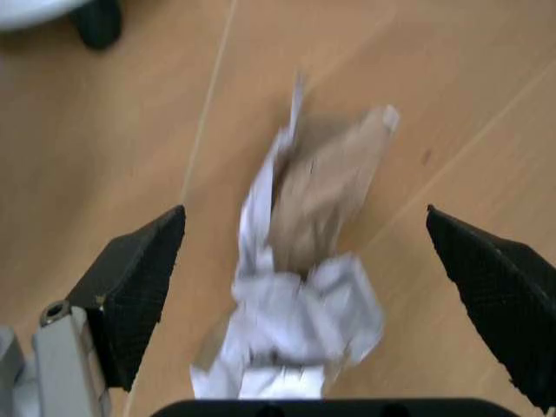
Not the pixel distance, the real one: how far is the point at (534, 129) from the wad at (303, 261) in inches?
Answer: Roughly 10.1 inches.
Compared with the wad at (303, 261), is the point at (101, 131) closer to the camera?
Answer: No.
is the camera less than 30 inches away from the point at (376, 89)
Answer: Yes.
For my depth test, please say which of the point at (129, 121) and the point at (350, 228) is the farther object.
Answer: The point at (129, 121) sits farther back.
